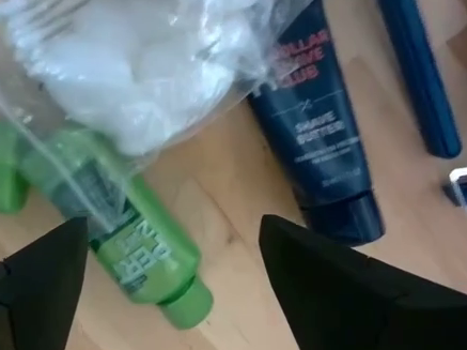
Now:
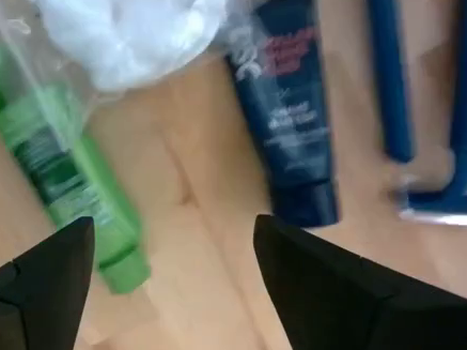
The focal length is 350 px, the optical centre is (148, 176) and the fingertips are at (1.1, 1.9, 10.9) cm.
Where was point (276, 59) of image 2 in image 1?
[291, 71]
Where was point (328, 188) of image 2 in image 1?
[370, 200]
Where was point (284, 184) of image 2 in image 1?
[324, 202]
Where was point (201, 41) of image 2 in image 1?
[225, 84]
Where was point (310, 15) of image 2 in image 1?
[320, 16]
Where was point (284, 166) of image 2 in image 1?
[320, 184]
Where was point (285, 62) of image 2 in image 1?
[301, 72]
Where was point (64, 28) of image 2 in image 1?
[78, 99]
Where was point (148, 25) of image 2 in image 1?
[171, 80]
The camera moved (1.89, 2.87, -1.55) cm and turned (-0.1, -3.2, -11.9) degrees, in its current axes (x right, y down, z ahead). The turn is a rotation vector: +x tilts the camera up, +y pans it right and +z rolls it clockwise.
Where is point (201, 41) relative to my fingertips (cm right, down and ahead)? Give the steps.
In image 1: (225, 84)
Lens distortion: small
Corrected for the turn = (225, 84) rotated by (0.1, 3.2, 11.9) degrees = (263, 102)
Parallax in x = 263 - 201 = 62 px
Pixels from centre = 263 - 148 = 115 px
Depth = (focal length · move right - pixels from centre · move ahead) / parallax = (350 · 1.89 - 115 · (-1.55)) / 62 = (661.5 - (-178.25)) / 62 = 839.75 / 62 = 13.5 cm
Right of the camera = (x - centre x) · depth / focal length = (201 - 148) · 13.5 / 350 = 2.0 cm
Down from the camera = (y - centre y) · depth / focal length = (41 - 176) · 13.5 / 350 = -5.2 cm
From the fingertips = (right, down, depth) - fingertips = (2.0, -5.2, 13.5) - (1.1, 1.9, 10.9) = (0.9, -7.1, 2.6) cm
Would the fingertips close on that exact spot? no
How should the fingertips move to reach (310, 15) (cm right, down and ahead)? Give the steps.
In image 1: (320, 16)
Lens distortion: small
Corrected for the turn = (320, 16) rotated by (0.1, 3.2, 11.9) degrees = (376, 52)
Parallax in x = 376 - 310 = 66 px
Pixels from centre = 376 - 148 = 228 px
Depth = (focal length · move right - pixels from centre · move ahead) / parallax = (350 · 1.89 - 228 · (-1.55)) / 66 = (661.5 - (-353.4)) / 66 = 1014.9 / 66 = 15.4 cm
Right of the camera = (x - centre x) · depth / focal length = (310 - 148) · 15.4 / 350 = 7.1 cm
Down from the camera = (y - centre y) · depth / focal length = (15 - 176) · 15.4 / 350 = -7.1 cm
From the fingertips = (right, down, depth) - fingertips = (7.1, -7.1, 15.4) - (1.1, 1.9, 10.9) = (6.0, -9.0, 4.5) cm
Would the fingertips close on that exact spot? no
